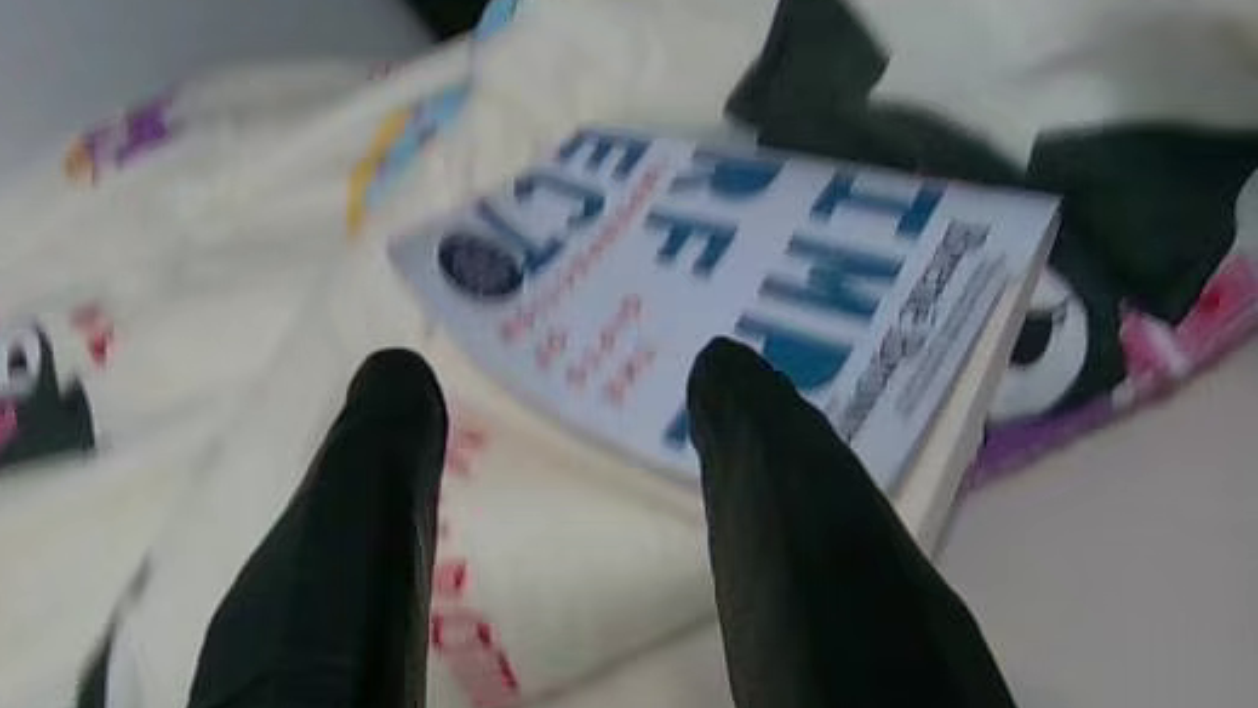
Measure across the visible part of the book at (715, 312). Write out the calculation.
Physical span ≈ 19.8 cm
Edges: (393, 261), (1003, 359)
Apparent span = √((1003 − 393)² + (359 − 261)²) = 618 px
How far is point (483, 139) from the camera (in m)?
0.431
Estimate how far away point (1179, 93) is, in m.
0.279
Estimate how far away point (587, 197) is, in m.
0.387
